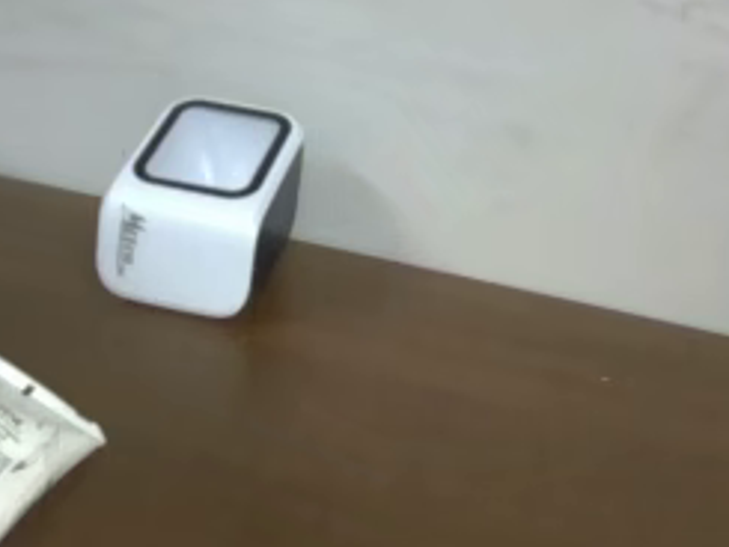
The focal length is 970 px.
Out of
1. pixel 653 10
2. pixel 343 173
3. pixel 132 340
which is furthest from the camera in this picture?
pixel 343 173

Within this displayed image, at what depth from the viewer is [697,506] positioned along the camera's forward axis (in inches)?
16.82

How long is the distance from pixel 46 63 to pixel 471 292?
1.060 feet

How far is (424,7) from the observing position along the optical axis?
22.94 inches

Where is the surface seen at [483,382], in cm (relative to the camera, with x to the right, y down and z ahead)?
(6.4, 5.8, 51.1)

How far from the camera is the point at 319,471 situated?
1.385 feet

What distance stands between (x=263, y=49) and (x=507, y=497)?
336 millimetres

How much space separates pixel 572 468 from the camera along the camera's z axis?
44.4cm

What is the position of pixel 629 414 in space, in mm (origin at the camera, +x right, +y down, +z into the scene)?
(139, 74, 498)

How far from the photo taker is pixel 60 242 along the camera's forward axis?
615mm

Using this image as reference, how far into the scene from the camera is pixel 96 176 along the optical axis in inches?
27.08

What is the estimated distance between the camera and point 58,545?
35.8cm

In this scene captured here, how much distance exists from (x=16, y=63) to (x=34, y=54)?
0.016m

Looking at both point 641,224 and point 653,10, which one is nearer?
point 653,10

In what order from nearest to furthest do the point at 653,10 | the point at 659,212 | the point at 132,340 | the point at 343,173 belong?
the point at 132,340, the point at 653,10, the point at 659,212, the point at 343,173

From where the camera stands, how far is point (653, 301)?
0.608 m

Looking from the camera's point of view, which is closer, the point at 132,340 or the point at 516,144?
the point at 132,340

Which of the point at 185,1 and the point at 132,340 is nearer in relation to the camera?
the point at 132,340

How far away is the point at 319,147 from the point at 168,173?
12.0cm

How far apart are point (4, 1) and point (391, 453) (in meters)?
0.420

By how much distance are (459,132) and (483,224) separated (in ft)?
0.199

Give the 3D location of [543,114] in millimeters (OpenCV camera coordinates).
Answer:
(107, -94, 585)

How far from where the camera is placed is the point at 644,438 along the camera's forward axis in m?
0.478
